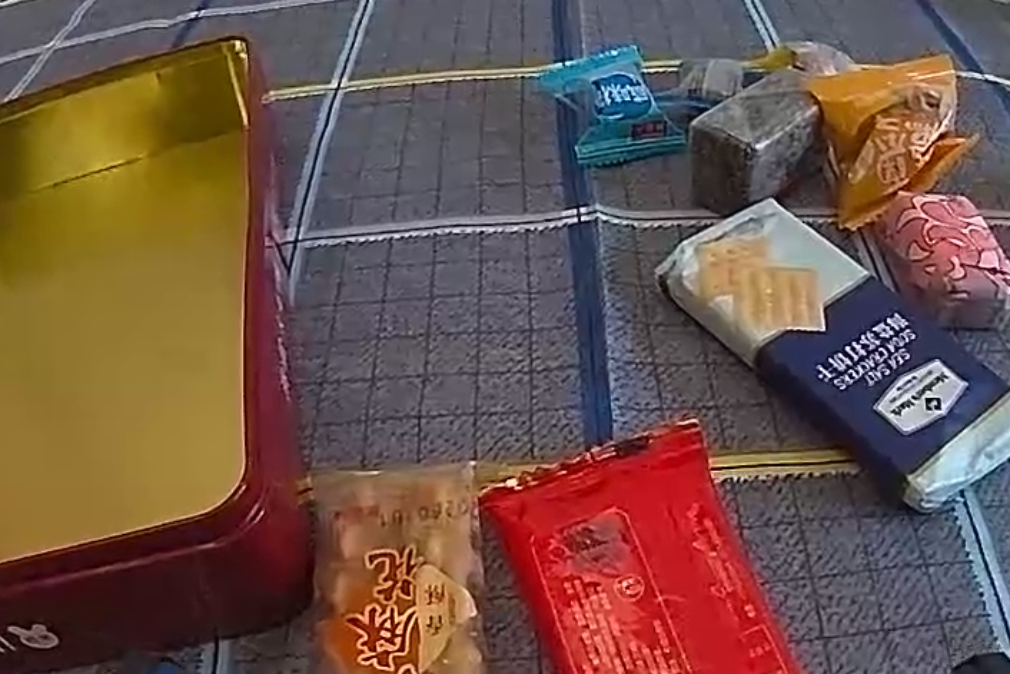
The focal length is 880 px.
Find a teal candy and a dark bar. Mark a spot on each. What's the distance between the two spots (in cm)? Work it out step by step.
Teal candy: pixel (618, 108), depth ≈ 32.4 cm
Dark bar: pixel (754, 143), depth ≈ 28.6 cm
Offset in the image plane ≈ 5.1 cm
Depth offset = 32.4 − 28.6 = 3.8 cm
Distance = √(offset in the image plane² + depth offset²) = √(5.1² + 3.8²) = 6.4 cm
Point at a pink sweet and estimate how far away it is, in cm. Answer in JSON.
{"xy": [947, 258], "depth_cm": 26.5}
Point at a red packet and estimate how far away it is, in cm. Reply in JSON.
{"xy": [668, 651], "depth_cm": 19.8}
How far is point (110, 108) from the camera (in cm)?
32.5
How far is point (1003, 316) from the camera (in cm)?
27.1
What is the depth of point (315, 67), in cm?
39.5
